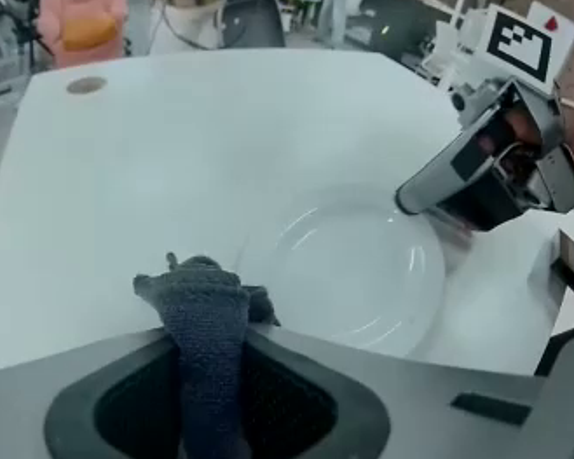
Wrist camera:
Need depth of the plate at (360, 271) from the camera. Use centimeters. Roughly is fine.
21 cm
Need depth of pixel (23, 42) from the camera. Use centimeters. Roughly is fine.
135 cm
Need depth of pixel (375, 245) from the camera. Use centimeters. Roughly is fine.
23 cm
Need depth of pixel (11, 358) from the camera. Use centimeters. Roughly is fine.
9 cm
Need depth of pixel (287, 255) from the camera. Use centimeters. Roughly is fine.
20 cm
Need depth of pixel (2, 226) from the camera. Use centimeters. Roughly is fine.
13 cm
